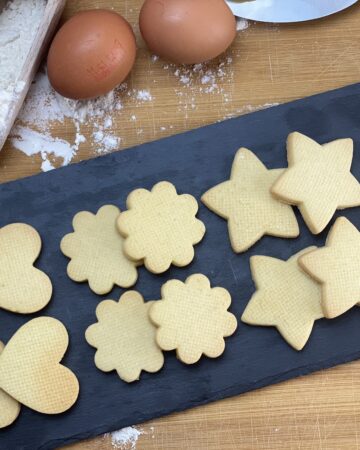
> Estimate the distance between the camera and the brown egg at (91, 54). Tell me briefly.
Approximately 58.6 cm.
> Compute the norm of the vector from the brown egg at (91, 54) to the spot at pixel (263, 155). Tell me briefly.
11.7 cm or so.
> Along the viewing direction, how far away is the spot at pixel (46, 322)? Tell me briefly.
Looks like 57.0 cm.
> Compute the norm of the vector from the spot at pixel (46, 322) to the flower-shaped cookie at (161, 227). Tell me briefly.
Roughly 8.4 cm.
